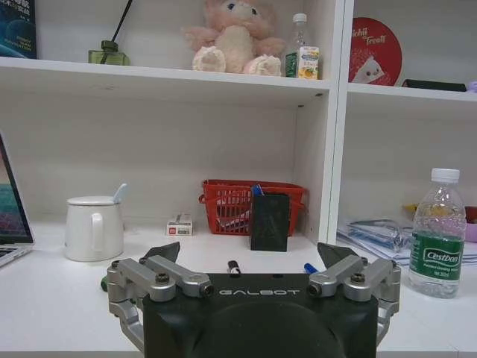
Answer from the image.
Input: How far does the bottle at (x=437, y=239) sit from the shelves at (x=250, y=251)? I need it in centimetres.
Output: Approximately 29.7 cm.
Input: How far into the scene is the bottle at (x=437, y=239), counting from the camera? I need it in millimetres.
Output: Roughly 384 mm.
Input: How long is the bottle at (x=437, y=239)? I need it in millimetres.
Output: About 174 mm, I think.
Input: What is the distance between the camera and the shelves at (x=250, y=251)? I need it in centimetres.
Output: Approximately 54.7 cm.
